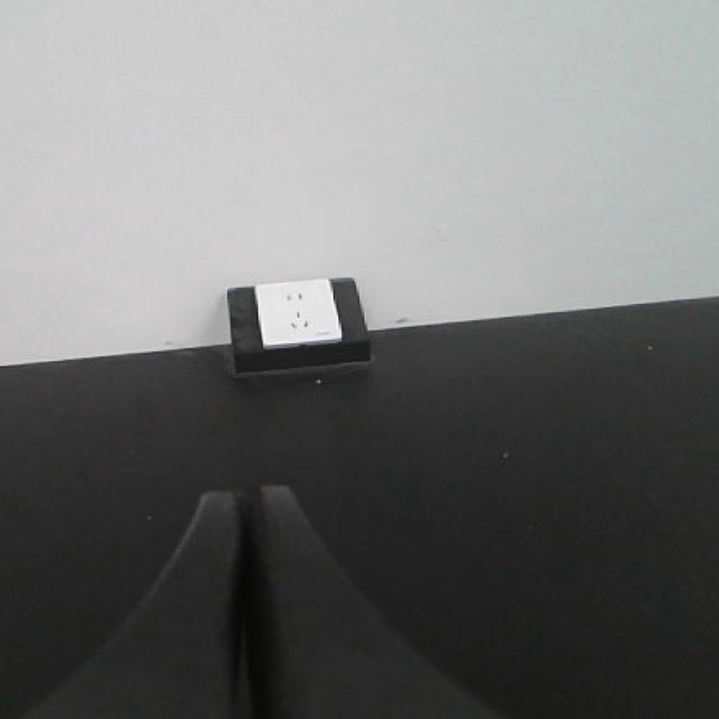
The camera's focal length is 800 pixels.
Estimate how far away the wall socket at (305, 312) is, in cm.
87.1
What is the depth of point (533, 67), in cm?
84.0
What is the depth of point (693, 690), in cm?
42.0
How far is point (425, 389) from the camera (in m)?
0.781
